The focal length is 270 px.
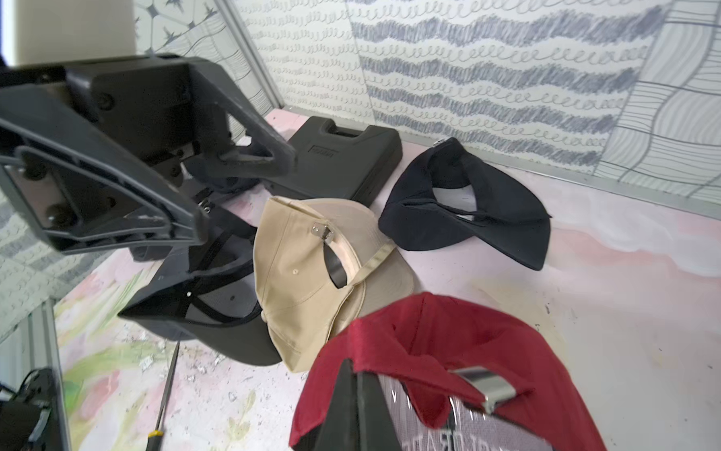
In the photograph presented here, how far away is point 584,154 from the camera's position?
0.40 m

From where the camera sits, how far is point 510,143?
1.513ft

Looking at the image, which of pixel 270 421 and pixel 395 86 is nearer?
pixel 270 421

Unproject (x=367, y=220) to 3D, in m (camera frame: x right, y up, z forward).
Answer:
(0.010, 0.008, 0.417)

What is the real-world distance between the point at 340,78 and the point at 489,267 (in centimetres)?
48.5

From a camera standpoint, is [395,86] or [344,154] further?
[395,86]

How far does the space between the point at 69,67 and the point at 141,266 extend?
1.948 ft

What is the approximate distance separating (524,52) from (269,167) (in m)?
0.38

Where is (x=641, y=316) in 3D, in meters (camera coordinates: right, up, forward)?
(0.294, -0.089, 0.294)

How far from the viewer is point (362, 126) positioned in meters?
0.65

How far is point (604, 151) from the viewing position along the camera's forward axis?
38.3 centimetres

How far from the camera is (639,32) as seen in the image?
28.2cm

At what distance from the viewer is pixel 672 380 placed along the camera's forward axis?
262mm

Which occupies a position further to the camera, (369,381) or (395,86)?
(395,86)

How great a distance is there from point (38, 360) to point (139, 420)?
1.065 feet

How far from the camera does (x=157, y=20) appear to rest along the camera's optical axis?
581mm

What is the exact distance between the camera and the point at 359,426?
0.07 meters

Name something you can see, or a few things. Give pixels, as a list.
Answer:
- small silver metal buckle (485, 387)
- black fabric cap (470, 217)
